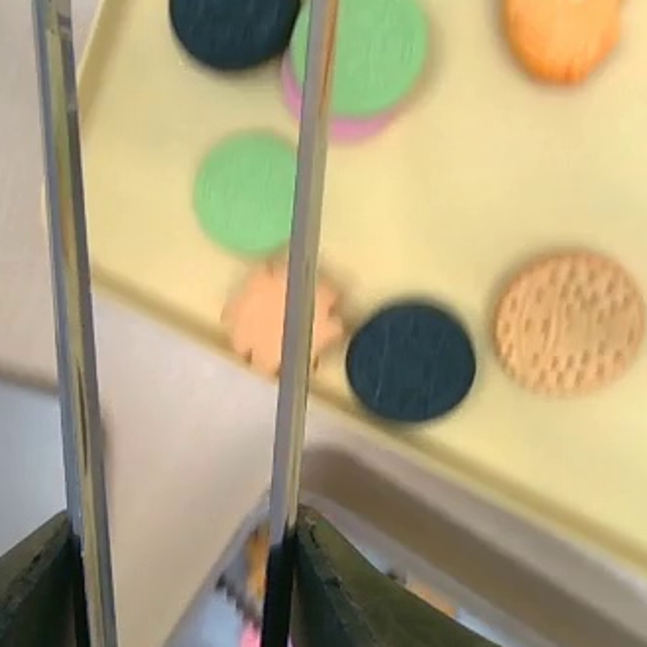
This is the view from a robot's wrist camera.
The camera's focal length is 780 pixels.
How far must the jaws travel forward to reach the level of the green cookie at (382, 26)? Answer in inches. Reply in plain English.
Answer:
That'd be 7.1 in.
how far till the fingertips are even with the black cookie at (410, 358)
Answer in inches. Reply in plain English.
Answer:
Approximately 4.6 in.
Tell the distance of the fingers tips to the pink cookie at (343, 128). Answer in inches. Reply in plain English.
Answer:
The fingertips are 7.2 in from the pink cookie at (343, 128).
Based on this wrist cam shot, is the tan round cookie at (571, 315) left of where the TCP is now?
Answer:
nope
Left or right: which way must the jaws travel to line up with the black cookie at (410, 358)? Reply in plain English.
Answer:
Right for the black cookie at (410, 358).
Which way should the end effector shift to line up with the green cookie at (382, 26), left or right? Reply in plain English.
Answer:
That's right.
